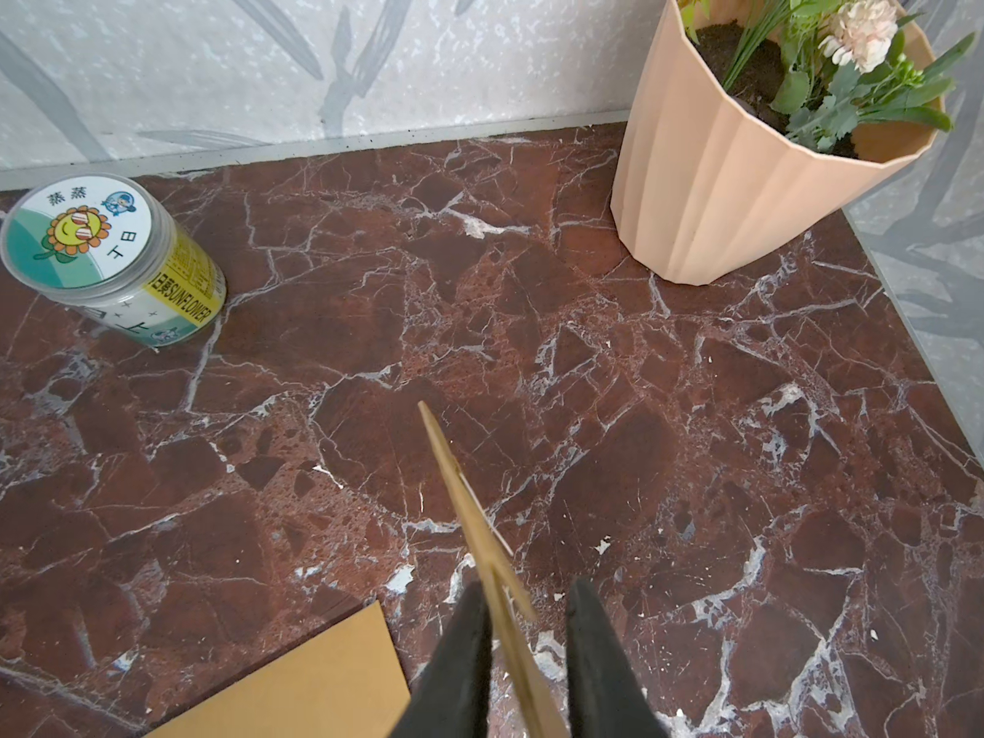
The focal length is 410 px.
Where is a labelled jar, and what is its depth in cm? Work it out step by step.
Position in the image: (89, 242)
Edge pixels: (87, 316), (147, 191)
Span in pixels = √((147 − 87)² + (316 − 191)²) = 139 px
Real span ≈ 8.5 cm
Distance from the camera = focal length × real span ÷ span in pixels = 410 × 8.5 ÷ 139 = 25.1 cm
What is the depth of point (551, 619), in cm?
31.3
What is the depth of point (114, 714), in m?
0.26
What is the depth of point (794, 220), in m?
0.30
